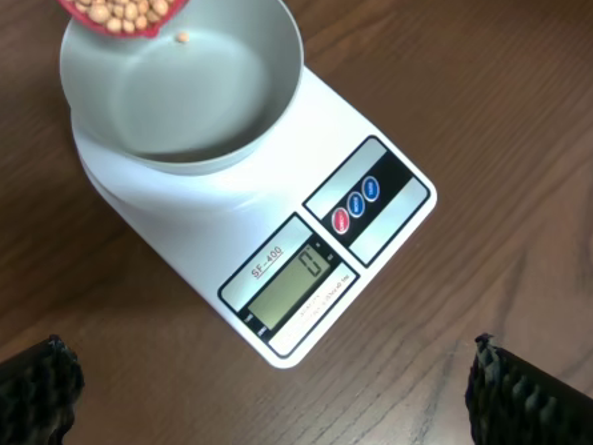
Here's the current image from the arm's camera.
Taking depth into account, the point at (x=295, y=57) and the point at (x=224, y=28) are 6.2cm apart.
Measured from the camera, the point at (x=19, y=164) is 27.1cm away.
The depth of the point at (x=511, y=399) is 8.8cm.
The point at (x=295, y=57) lies at roughly 22.4cm from the camera.
